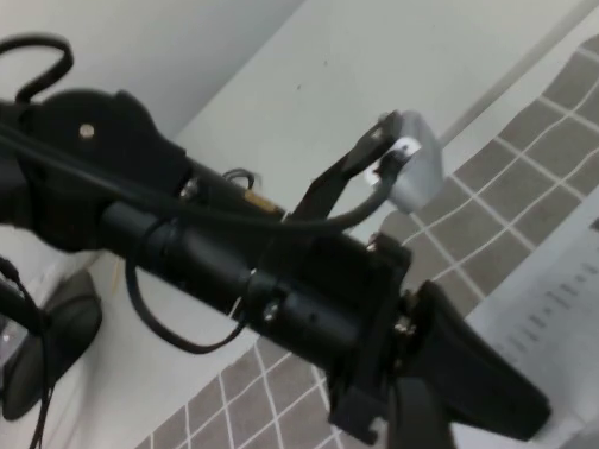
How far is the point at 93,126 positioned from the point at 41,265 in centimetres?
86.2

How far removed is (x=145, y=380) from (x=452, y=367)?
414 millimetres

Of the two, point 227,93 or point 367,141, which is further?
point 227,93

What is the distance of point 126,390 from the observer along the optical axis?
672 mm

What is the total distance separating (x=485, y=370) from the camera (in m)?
0.307

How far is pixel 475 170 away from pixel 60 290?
675mm

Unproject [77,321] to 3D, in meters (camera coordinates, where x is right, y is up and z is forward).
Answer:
(-0.266, -0.116, 0.854)

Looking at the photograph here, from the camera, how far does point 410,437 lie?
3.77 inches

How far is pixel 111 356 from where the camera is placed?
0.748 m

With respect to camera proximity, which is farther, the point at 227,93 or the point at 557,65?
the point at 227,93

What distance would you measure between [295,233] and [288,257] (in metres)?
0.020

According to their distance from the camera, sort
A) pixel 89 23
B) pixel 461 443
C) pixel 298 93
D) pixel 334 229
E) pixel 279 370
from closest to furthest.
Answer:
1. pixel 334 229
2. pixel 461 443
3. pixel 279 370
4. pixel 298 93
5. pixel 89 23

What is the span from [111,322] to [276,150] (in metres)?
0.270

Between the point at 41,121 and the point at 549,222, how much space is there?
284 mm

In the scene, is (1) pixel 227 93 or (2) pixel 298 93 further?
(1) pixel 227 93

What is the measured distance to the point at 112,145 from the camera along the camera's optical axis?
31.3cm

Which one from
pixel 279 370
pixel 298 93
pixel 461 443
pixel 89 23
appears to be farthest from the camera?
pixel 89 23

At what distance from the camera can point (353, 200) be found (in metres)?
0.605

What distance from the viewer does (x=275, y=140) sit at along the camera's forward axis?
0.824 meters

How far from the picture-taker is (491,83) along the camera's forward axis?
1.889 feet

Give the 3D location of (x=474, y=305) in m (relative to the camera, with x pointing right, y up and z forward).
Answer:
(0.101, -0.047, 0.422)

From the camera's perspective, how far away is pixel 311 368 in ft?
1.608

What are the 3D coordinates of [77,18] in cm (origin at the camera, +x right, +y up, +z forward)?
(-30.7, 28.6, 100.0)
